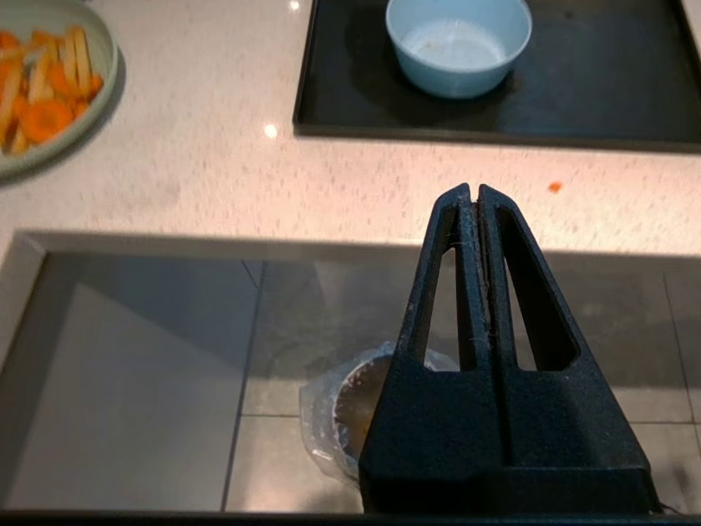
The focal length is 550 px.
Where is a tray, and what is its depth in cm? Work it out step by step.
Location: (603, 88)
Opposite edges: (308, 35), (697, 53)
Size in the image = sqrt((697 - 308)^2 + (53 - 35)^2) = 389 px
Actual size: about 36.3 cm
Distance = focal length * actual size / size in the image = 550 * 36.3 / 389 = 51.3 cm
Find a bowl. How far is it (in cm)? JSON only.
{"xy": [458, 14], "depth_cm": 50.1}
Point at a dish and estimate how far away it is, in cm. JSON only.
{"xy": [16, 8], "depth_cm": 46.5}
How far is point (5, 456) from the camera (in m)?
0.414
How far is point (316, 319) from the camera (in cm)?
120.3
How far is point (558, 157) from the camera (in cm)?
46.2
